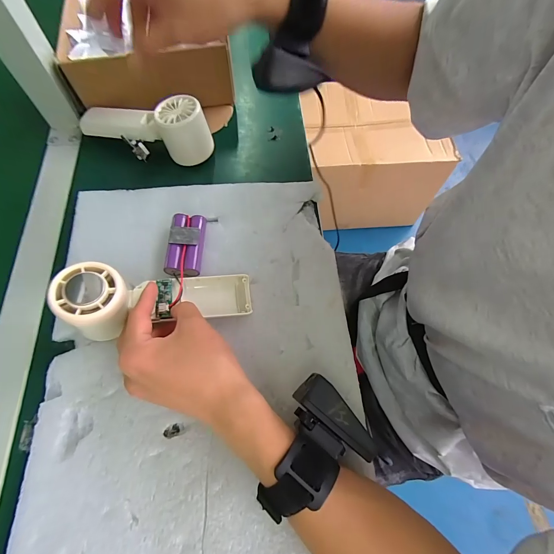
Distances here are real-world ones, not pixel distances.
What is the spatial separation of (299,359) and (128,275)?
19.8 cm

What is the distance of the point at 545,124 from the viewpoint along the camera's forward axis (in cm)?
20.1

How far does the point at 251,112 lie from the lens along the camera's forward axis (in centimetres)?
43.4

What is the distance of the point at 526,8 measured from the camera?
0.217 m

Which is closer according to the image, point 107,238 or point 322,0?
point 322,0

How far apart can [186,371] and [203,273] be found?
0.442 ft

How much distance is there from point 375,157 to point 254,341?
2.883 feet

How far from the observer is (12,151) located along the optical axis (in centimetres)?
102.7

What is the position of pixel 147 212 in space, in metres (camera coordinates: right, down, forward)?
(-0.147, -0.070, 0.342)

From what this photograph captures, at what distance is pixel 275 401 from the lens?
0.255 m

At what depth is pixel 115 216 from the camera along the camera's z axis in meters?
0.340

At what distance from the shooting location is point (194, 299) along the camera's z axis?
0.951 ft

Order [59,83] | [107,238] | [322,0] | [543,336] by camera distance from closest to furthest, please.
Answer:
1. [543,336]
2. [322,0]
3. [107,238]
4. [59,83]

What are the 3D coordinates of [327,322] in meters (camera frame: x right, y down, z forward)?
(0.048, 0.046, 0.285)

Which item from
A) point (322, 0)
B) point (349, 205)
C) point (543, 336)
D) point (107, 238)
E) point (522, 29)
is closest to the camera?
point (543, 336)

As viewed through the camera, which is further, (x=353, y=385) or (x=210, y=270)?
(x=210, y=270)

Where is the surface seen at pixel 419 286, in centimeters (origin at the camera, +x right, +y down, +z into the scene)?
(15.9, 1.3, 33.9)

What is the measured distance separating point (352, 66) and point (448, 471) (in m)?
0.497

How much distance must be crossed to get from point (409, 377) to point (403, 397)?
0.058 metres

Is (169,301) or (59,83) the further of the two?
(59,83)

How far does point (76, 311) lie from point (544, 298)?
33.0cm

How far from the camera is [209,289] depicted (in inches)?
11.64

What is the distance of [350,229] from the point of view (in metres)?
1.233
